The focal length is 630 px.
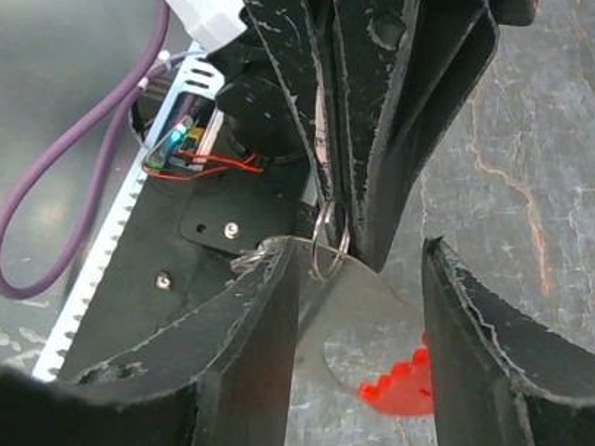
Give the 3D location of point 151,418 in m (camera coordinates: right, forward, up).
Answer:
(-0.010, 0.048, -0.014)

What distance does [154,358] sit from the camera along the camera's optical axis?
0.083 m

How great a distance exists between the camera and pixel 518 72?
0.490m

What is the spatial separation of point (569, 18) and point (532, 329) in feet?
1.668

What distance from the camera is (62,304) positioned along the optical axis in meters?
0.408

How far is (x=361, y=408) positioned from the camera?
15.43 inches

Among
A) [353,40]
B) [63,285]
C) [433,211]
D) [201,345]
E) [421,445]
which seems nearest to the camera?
[201,345]

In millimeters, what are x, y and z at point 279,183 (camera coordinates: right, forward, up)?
(-11, 435, 27)

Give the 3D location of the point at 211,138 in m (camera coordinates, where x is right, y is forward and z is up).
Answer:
(-0.060, 0.454, 0.061)

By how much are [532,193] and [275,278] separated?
1.238 ft

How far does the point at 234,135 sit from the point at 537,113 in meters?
0.236

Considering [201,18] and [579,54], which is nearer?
[201,18]

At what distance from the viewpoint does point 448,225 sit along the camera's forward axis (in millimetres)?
438

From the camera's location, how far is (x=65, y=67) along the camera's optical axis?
472 millimetres

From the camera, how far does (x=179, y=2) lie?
0.328m

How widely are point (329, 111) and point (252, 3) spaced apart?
0.031m

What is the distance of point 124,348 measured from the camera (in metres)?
0.398

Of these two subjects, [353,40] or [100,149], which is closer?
[353,40]

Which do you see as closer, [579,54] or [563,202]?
[563,202]

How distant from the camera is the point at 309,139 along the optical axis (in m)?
0.160

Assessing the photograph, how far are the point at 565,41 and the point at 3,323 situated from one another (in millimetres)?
464

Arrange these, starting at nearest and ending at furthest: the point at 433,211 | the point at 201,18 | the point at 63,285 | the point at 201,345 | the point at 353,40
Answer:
the point at 201,345 < the point at 353,40 < the point at 201,18 < the point at 63,285 < the point at 433,211
